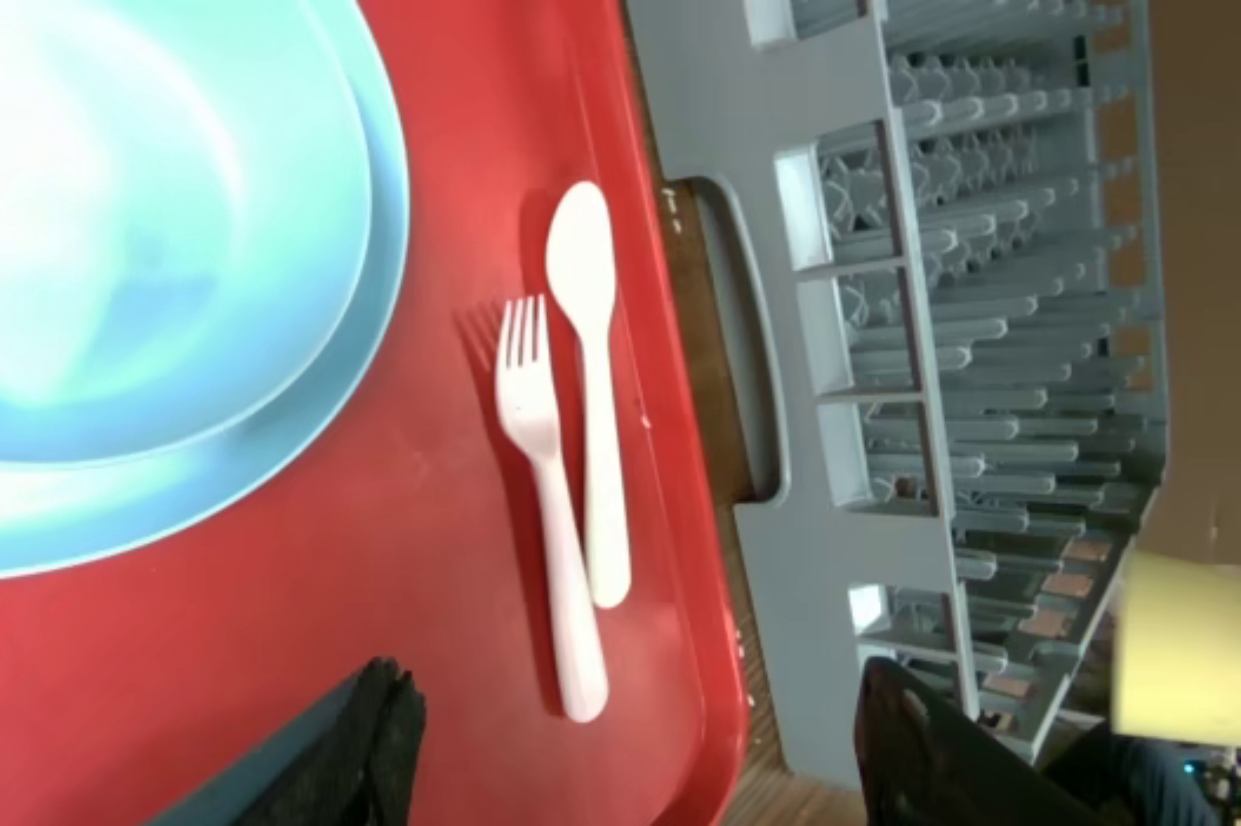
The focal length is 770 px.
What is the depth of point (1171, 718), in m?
0.292
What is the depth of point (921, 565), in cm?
31.8
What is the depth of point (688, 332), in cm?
34.3
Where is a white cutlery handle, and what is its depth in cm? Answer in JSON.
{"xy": [573, 615], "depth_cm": 27.7}
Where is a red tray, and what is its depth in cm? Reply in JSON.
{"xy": [90, 681], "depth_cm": 18.0}
